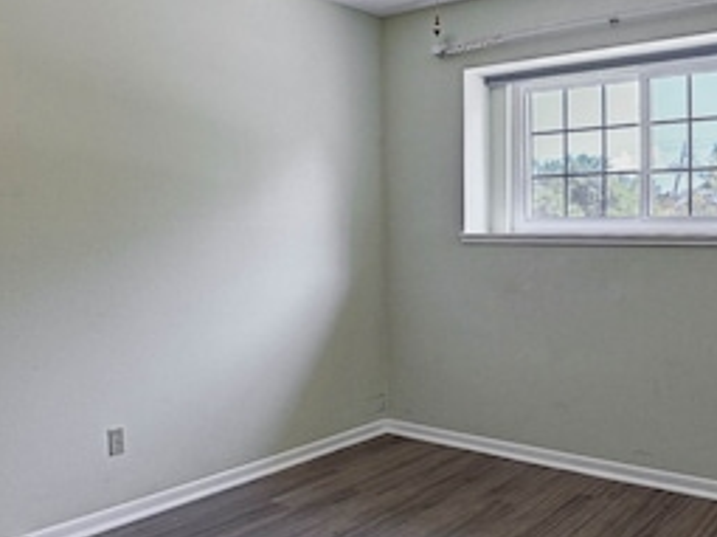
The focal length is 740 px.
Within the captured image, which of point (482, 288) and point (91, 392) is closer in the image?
point (91, 392)

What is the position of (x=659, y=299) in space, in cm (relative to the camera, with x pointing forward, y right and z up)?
(344, 141, -14)

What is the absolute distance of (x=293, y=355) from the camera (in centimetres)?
393

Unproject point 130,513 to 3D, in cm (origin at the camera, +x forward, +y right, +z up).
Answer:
(321, -95, -102)

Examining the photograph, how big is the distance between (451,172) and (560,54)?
0.86 meters

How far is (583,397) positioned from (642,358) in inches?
14.5

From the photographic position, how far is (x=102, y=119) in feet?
10.1

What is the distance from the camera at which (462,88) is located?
13.3 ft

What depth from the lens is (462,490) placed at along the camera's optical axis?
11.5 feet

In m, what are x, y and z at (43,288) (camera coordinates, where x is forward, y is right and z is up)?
(2.92, -1.21, -0.07)

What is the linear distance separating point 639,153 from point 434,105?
3.81ft

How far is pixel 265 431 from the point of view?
379cm

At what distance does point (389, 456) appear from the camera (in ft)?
13.2

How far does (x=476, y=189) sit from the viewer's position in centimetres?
413

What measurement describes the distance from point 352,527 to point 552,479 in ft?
3.62

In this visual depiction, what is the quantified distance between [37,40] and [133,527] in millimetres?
1985

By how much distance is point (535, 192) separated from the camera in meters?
4.07

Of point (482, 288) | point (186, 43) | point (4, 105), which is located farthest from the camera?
point (482, 288)

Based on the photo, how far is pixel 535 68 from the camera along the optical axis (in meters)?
3.90

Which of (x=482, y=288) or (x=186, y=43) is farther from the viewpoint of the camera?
(x=482, y=288)

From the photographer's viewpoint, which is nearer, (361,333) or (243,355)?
(243,355)

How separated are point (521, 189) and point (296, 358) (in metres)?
1.54

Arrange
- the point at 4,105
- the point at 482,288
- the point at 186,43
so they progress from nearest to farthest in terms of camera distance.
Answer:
the point at 4,105 < the point at 186,43 < the point at 482,288
